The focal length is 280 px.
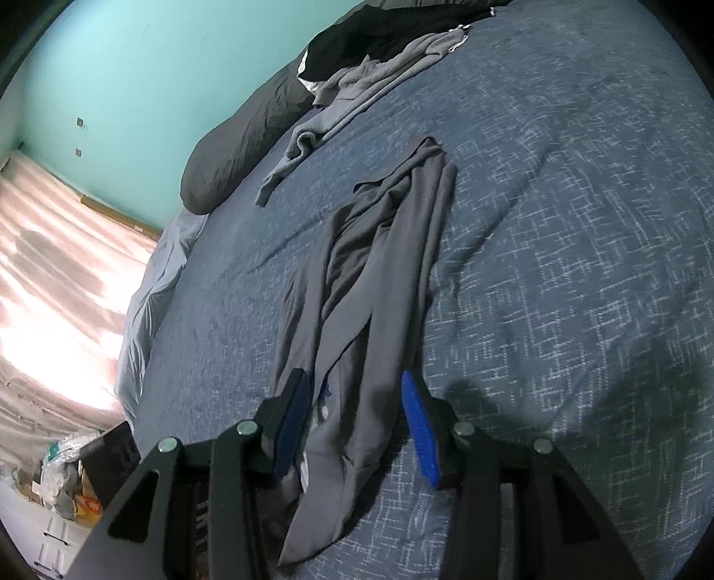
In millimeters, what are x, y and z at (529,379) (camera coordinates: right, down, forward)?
(85, 36, 110)

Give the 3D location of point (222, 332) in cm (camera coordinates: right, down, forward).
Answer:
(-20.4, 4.1, 38.5)

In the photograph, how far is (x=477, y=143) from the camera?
0.190 meters

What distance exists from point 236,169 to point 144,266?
51.87 inches

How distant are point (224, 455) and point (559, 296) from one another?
15.8 cm

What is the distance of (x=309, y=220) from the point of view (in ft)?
1.082

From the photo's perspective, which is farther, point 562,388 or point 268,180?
point 268,180

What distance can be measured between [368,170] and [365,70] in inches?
15.29

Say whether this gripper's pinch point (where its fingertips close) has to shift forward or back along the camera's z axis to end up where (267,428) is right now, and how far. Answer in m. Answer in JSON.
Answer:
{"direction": "back", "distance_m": 0.049}

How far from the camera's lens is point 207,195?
3.081 feet

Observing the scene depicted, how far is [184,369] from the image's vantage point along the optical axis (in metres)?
0.471

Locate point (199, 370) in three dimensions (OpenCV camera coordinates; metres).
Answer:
(-0.261, 0.109, 0.400)

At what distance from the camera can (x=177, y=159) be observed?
3.658 feet

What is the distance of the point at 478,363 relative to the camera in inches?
5.25

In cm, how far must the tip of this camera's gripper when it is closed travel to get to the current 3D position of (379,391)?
3.4

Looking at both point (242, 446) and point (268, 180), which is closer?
point (242, 446)

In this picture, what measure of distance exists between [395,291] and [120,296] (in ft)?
6.518

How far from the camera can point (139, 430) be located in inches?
24.80

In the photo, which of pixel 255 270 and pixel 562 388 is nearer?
pixel 562 388

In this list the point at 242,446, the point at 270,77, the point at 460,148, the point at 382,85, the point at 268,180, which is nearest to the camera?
the point at 242,446

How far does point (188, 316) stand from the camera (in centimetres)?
61.1

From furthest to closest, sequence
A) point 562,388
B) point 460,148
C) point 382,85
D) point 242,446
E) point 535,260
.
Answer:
point 382,85 > point 460,148 > point 535,260 > point 562,388 > point 242,446

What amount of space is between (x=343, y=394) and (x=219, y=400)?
0.242 m

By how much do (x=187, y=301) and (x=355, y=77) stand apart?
2.410 ft

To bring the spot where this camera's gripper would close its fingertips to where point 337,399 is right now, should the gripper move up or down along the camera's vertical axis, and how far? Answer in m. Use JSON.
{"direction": "down", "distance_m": 0.025}

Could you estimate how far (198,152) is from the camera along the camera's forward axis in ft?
2.904

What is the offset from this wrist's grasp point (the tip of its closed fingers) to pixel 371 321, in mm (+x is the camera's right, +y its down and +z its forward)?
(10, -26, 50)
